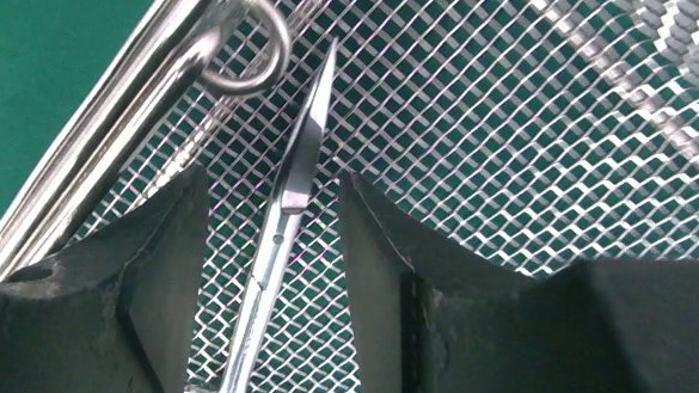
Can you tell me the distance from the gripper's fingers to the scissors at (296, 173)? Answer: 0.8 centimeters
